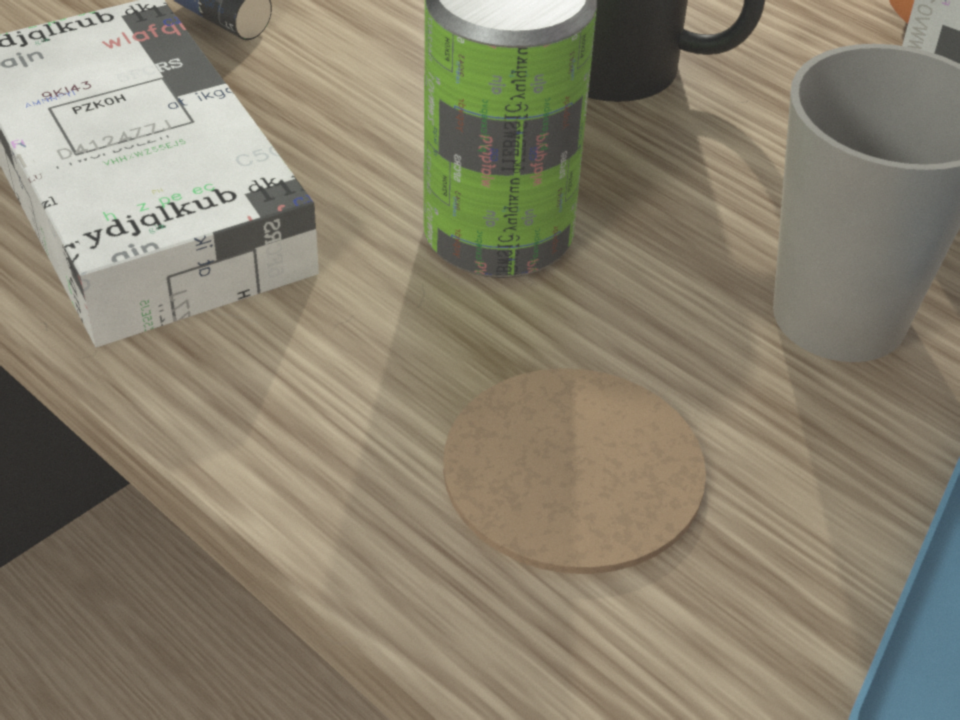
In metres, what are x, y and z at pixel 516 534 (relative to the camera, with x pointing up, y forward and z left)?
(-0.062, 0.526, -0.013)

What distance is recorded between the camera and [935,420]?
1.895ft

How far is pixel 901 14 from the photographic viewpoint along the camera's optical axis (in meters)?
0.762

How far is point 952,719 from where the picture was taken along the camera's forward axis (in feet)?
1.571

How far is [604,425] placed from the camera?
0.565m

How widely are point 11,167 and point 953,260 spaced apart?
0.413 m

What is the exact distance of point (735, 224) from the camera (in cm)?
65.9

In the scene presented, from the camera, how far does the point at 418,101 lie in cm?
71.8

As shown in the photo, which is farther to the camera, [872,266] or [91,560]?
[91,560]

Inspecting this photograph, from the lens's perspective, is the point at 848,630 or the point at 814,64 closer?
the point at 848,630

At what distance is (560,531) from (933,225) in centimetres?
17.7

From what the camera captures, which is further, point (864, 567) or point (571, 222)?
point (571, 222)

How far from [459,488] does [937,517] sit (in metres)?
0.172

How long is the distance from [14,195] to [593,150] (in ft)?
0.869

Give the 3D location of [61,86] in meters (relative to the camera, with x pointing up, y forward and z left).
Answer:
(0.120, 0.649, 0.184)

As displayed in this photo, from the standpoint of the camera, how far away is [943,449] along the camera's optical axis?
1.860 feet

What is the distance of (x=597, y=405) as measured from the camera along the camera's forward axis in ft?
1.877
